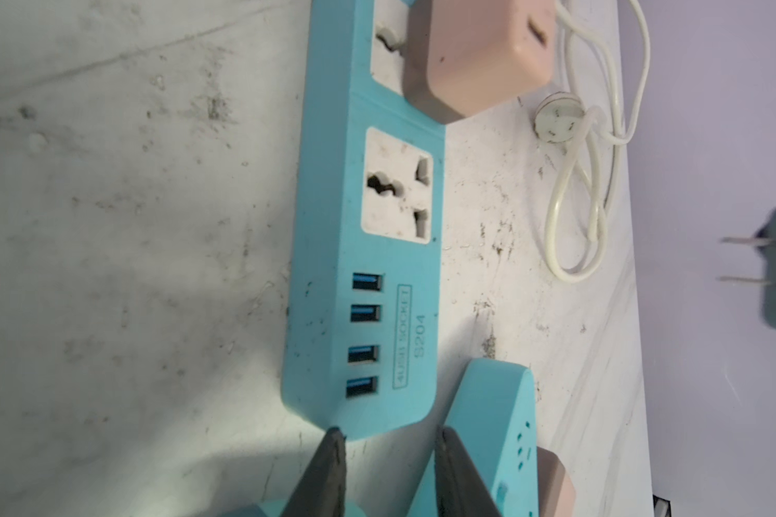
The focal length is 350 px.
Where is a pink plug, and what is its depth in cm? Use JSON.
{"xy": [477, 34], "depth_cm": 10.6}
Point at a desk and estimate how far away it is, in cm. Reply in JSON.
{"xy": [94, 211], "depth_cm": 9.3}
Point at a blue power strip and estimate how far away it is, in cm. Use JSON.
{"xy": [364, 319], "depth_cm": 11.8}
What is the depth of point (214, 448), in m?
0.110
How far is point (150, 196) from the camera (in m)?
0.101
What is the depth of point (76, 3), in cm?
9.2
